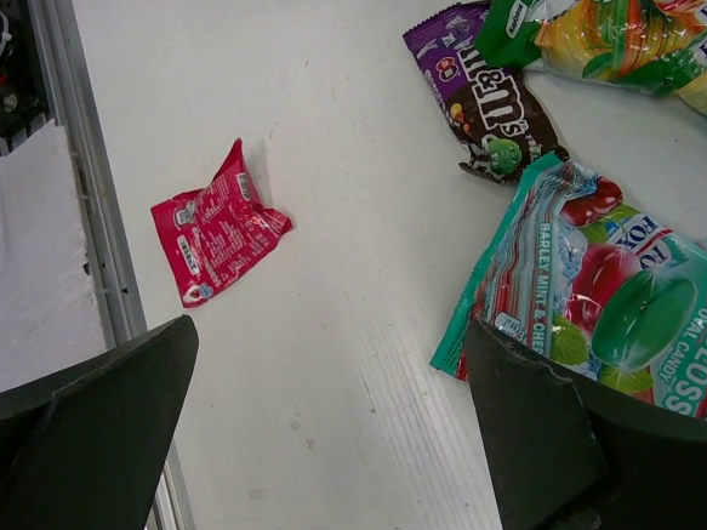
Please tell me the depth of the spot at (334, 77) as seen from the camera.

340 millimeters

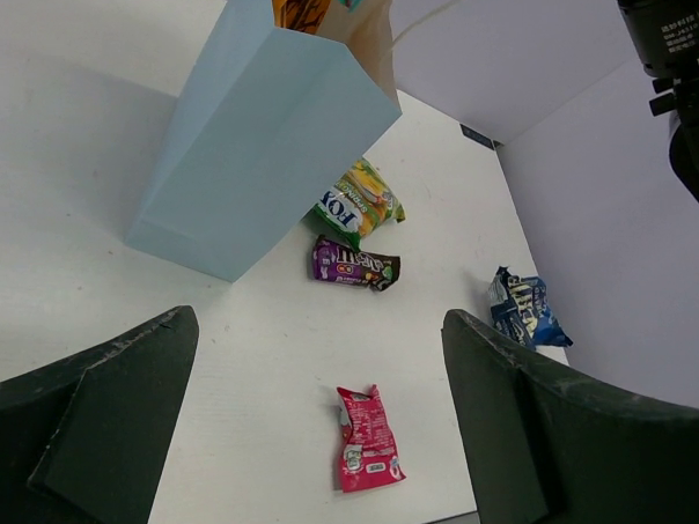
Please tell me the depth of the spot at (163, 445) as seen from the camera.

121 millimeters

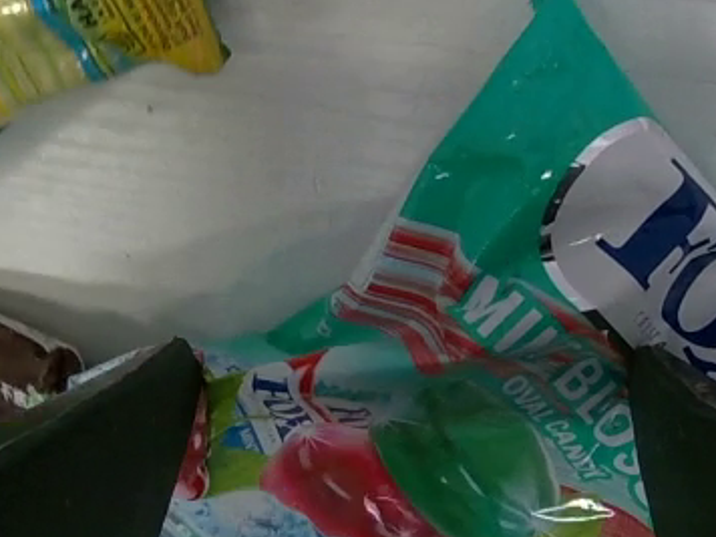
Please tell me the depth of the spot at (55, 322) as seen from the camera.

204 millimeters

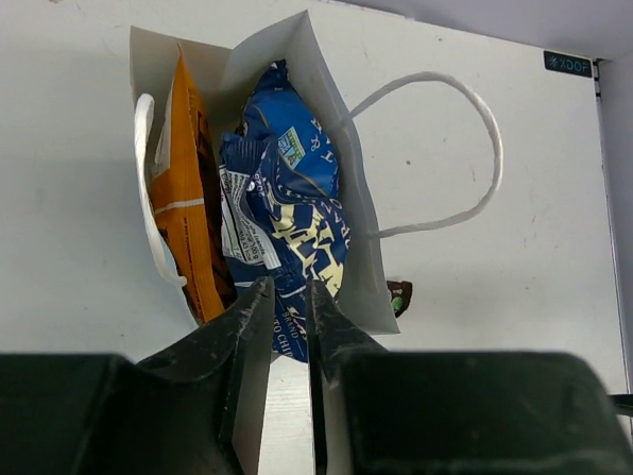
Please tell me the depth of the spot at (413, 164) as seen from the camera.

592 millimeters

